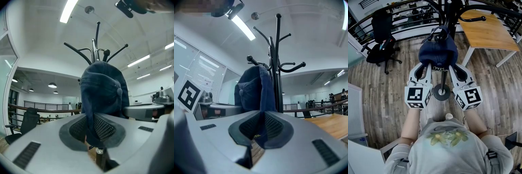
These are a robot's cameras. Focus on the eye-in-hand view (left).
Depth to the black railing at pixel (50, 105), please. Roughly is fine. 488 centimeters
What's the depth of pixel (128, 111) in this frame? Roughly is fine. 10 centimeters
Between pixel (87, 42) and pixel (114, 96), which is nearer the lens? pixel (114, 96)
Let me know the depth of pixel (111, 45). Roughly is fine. 182 centimeters
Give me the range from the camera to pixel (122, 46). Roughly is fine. 160 centimeters
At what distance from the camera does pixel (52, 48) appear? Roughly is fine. 153 centimeters
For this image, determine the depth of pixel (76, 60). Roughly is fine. 205 centimeters
